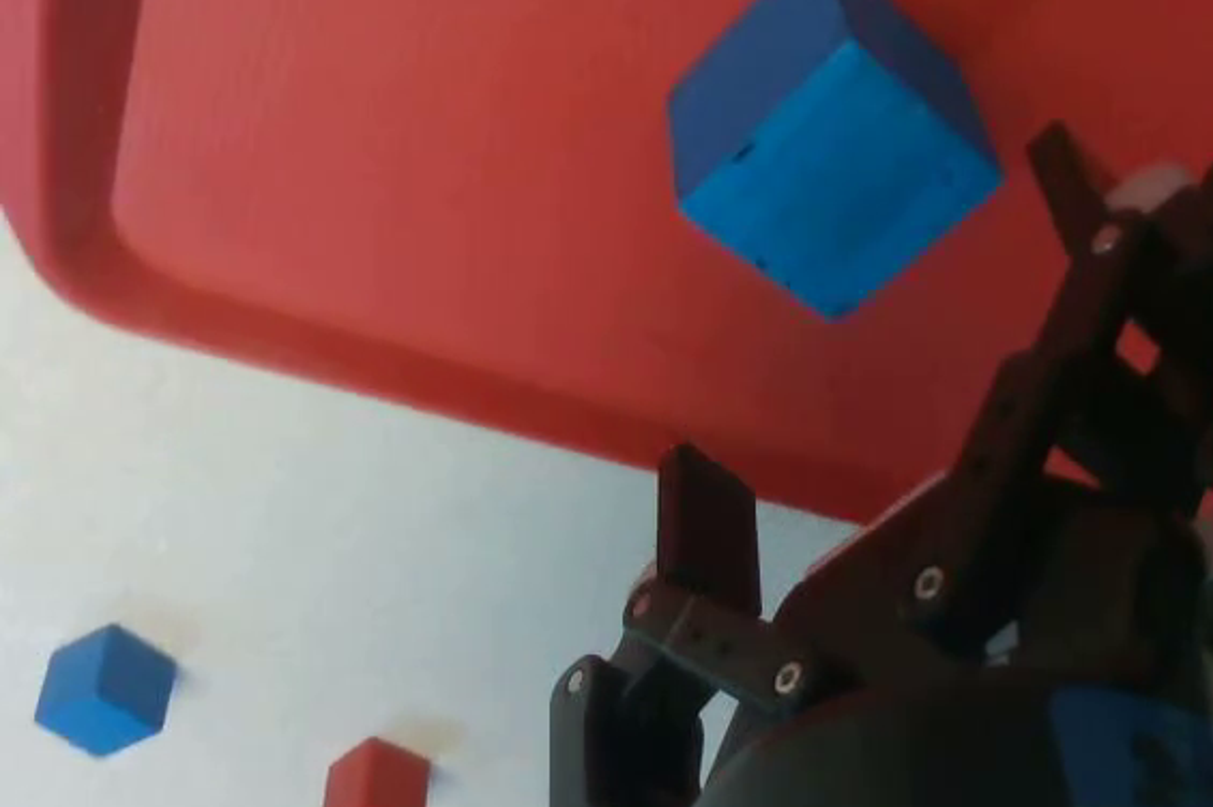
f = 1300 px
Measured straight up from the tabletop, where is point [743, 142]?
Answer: roughly 4.9 centimetres
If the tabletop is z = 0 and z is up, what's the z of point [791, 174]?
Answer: roughly 4.9 centimetres
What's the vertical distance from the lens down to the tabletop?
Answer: roughly 27.5 centimetres
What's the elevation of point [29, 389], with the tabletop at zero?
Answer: roughly 0.0 centimetres
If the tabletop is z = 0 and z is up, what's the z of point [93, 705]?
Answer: roughly 2.8 centimetres
